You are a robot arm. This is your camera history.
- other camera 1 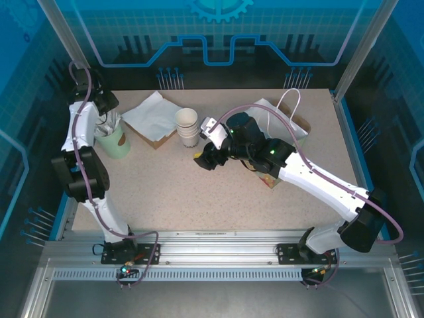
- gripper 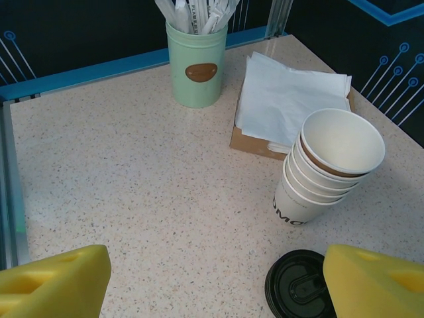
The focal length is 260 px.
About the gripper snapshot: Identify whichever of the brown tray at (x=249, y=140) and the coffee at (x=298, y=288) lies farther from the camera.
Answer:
the brown tray
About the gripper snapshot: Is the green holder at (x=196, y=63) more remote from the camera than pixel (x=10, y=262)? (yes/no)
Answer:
yes
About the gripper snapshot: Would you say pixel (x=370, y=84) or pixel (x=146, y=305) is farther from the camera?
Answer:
pixel (x=370, y=84)
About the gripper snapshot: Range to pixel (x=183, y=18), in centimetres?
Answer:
40.1 centimetres
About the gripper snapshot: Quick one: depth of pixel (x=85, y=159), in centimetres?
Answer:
44.6 centimetres
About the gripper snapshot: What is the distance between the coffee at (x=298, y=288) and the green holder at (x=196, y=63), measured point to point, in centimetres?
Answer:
37.5 centimetres
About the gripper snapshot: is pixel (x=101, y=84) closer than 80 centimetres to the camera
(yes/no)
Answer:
yes
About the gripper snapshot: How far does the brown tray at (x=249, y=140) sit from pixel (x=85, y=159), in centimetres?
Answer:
28.3 centimetres
